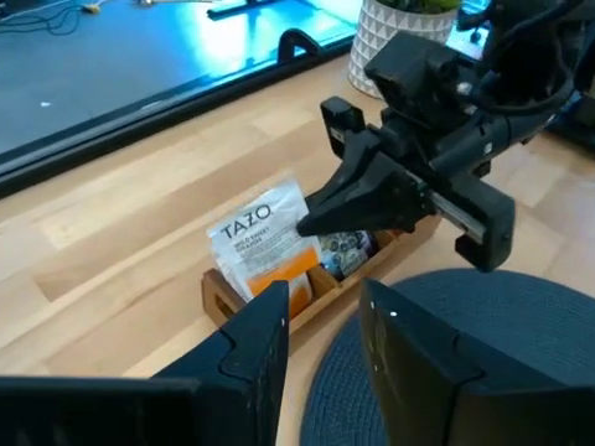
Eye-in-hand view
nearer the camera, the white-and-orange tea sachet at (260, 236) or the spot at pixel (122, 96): white-and-orange tea sachet at (260, 236)
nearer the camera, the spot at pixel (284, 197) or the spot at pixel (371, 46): spot at pixel (284, 197)
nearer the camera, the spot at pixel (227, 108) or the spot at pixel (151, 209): spot at pixel (151, 209)
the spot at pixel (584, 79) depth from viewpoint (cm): 30
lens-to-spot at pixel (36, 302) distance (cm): 32
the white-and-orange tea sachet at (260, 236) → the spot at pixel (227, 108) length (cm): 32
